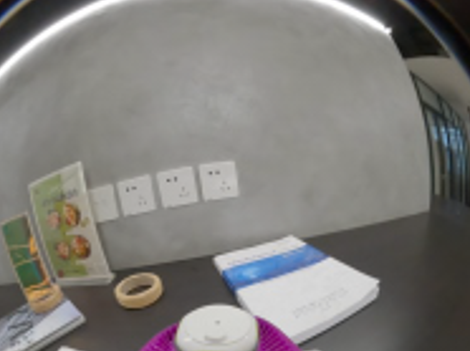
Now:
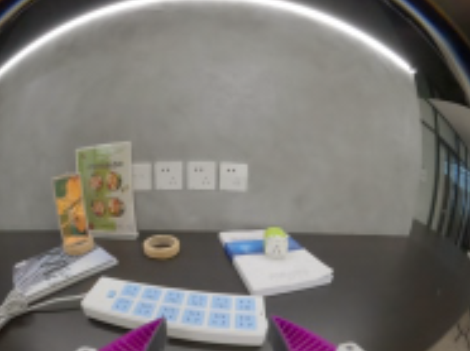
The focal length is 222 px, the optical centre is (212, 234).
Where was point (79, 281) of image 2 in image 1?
[43, 348]
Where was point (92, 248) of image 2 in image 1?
[60, 302]
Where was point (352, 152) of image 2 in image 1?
[356, 125]
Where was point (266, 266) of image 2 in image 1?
[286, 296]
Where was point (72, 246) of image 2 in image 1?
[36, 302]
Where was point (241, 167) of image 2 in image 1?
[226, 166]
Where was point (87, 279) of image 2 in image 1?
[51, 344]
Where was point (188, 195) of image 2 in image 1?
[165, 215]
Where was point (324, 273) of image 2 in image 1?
[369, 288]
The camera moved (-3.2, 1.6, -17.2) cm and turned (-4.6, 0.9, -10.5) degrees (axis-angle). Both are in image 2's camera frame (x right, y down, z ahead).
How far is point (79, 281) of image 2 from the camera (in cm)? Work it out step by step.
In image 1: (43, 348)
Lens distortion: too large to triangulate
Depth by eye: about 45.7 cm
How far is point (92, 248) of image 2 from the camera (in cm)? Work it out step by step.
In image 1: (60, 302)
Lens distortion: too large to triangulate
Depth by eye: about 58.7 cm
